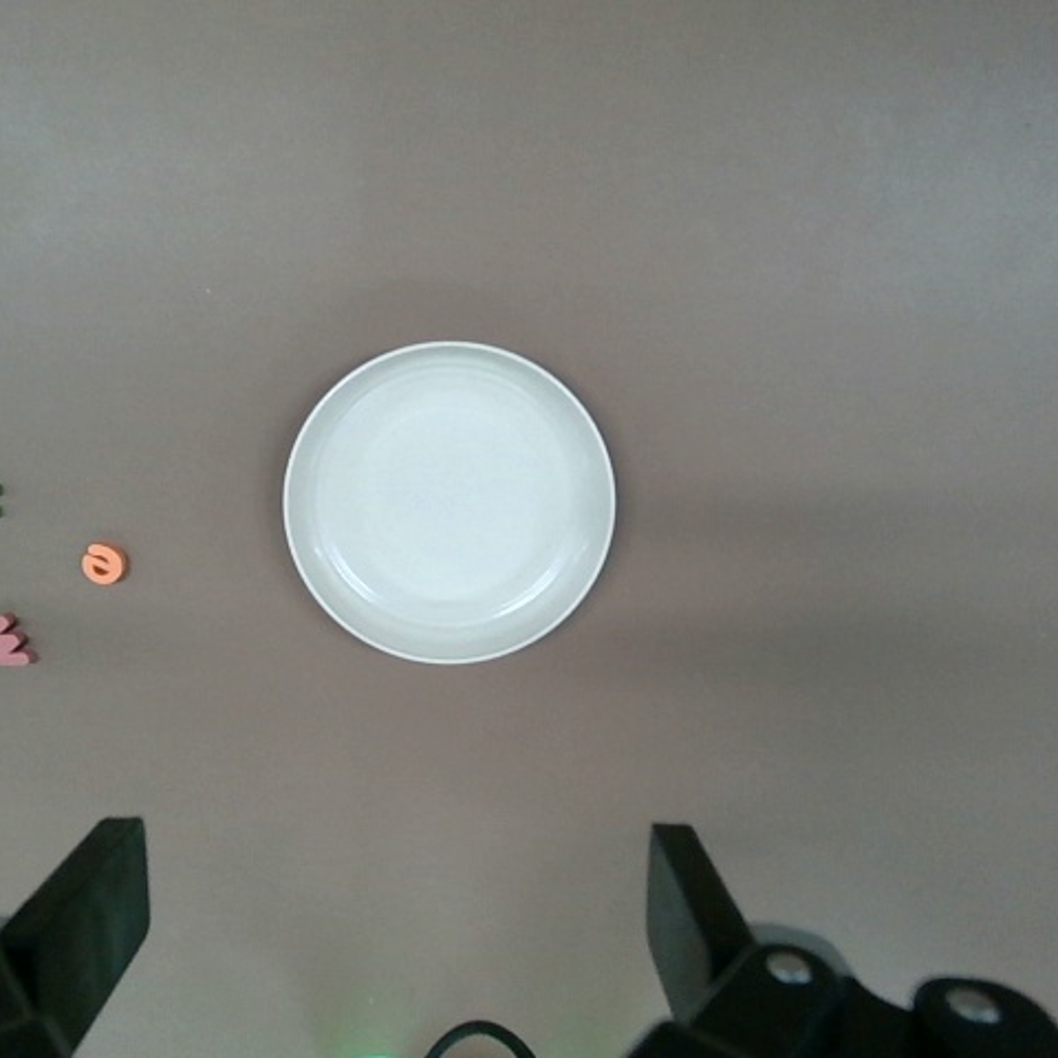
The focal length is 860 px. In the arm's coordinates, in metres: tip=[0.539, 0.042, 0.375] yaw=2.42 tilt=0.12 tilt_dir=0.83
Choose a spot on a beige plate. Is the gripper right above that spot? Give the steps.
Beige plate: pixel (448, 499)
Spot straight below the gripper: (438, 488)
Gap right in the image ≈ 0.006 m
Gap up in the image ≈ -0.007 m
Image right, in the arm's axes = (cos(yaw), sin(yaw)) = (cos(2.42), sin(2.42)) = (-0.751, 0.661)
Image up, in the arm's axes = (-sin(yaw), cos(yaw)) = (-0.661, -0.751)
Move = gap right * image right + gap up * image up = 0.006 * (-0.751, 0.661) + (-0.007) * (-0.661, -0.751) = (0.000, 0.009) m
New position = tip + move = (0.539, 0.042) + (0.000, 0.009) = (0.539, 0.051) m
Distance to move = sqrt(0.000^2 + 0.009^2) = 0.009 m
Lined up (within 0.02 m)? 0.009 < 0.02, so yes
